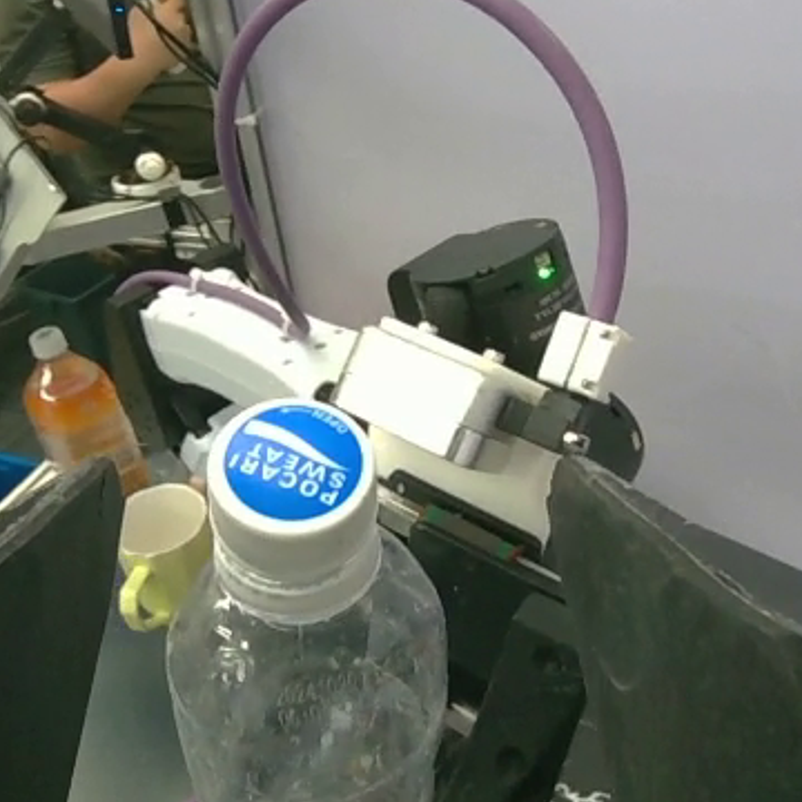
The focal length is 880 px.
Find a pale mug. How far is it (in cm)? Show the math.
Position in the image: (152, 546)
Opposite edges: (164, 484), (164, 627)
Apparent size = 627 - 484 = 143 px
Actual size ≈ 11.9 cm
Depth = focal length × actual size / apparent size = 880 × 11.9 / 143 = 73.2 cm
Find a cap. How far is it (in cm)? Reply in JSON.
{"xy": [299, 473], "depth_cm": 15.0}
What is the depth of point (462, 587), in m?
0.25
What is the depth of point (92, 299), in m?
2.32
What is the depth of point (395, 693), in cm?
17.9
